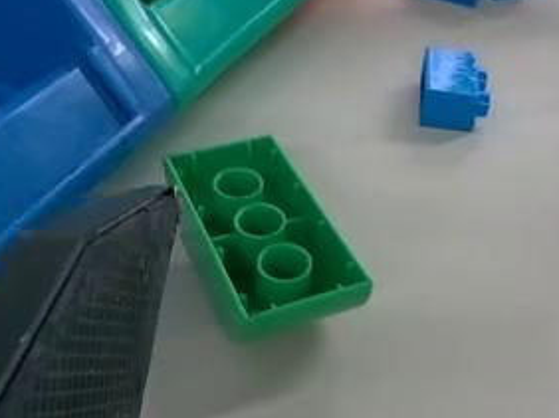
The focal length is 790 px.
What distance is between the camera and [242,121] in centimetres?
26.2

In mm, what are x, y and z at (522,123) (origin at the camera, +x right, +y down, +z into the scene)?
(85, -30, 266)

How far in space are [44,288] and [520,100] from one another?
238 millimetres

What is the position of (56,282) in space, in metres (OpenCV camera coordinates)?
(-0.019, 0.006, 0.072)

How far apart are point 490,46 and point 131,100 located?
167 mm

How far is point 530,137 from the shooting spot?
0.260 metres

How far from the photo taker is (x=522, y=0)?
1.126 ft

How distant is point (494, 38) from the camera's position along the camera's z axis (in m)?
0.312

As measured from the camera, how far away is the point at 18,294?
0.072 meters

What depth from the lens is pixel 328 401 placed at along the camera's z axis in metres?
0.182

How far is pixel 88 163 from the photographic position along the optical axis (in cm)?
18.9

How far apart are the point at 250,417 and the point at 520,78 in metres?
0.177

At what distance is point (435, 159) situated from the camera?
0.250 m

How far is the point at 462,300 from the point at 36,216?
10.7 cm

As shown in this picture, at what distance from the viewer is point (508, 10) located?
1.099 feet

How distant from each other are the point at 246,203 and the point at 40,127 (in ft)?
0.163

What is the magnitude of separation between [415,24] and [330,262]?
171 millimetres

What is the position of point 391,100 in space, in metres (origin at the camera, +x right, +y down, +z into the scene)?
(0.040, -0.039, 0.276)
